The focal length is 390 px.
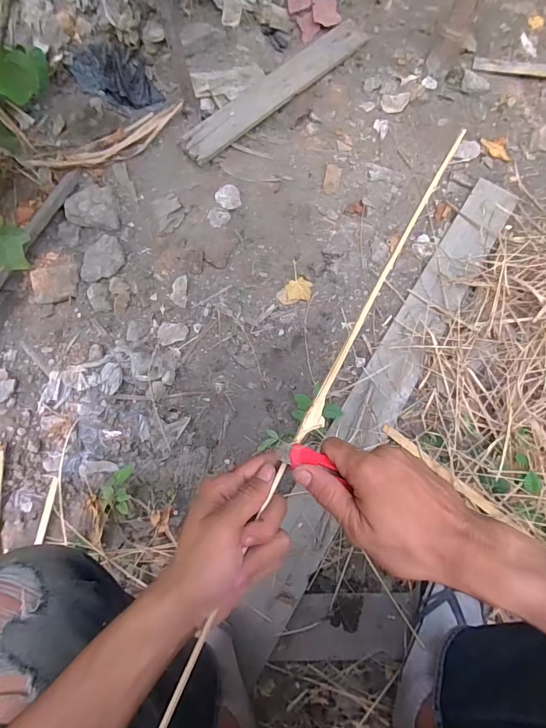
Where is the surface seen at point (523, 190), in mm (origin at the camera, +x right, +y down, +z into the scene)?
(603, -419, 941)

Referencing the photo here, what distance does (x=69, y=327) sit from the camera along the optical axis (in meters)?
0.928

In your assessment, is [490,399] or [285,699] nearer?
[285,699]

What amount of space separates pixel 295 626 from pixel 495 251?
881 millimetres

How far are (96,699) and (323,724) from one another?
539 millimetres

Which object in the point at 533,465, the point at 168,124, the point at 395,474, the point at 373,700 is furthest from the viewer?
the point at 168,124

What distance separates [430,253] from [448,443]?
44.3cm

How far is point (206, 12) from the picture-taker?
1008mm

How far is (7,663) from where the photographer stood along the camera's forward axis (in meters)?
0.298

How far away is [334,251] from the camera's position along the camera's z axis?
94.3cm

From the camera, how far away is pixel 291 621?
0.671 metres

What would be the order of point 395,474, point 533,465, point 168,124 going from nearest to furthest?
point 395,474 → point 533,465 → point 168,124

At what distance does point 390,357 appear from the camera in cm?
84.1

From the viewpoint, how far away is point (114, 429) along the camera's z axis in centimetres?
83.8

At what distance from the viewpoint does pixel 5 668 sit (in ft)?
0.974

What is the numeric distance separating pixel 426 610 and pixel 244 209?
89.8 centimetres

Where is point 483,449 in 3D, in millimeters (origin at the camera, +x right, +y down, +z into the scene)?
(404, 164, 751)

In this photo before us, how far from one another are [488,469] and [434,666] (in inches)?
13.45

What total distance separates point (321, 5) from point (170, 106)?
0.474m

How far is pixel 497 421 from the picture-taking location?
77.4cm

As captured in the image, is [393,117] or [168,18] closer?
[168,18]

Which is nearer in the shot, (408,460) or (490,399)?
(408,460)

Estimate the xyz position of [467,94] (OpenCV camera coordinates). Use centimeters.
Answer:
(49.8, -69.1, 100.3)
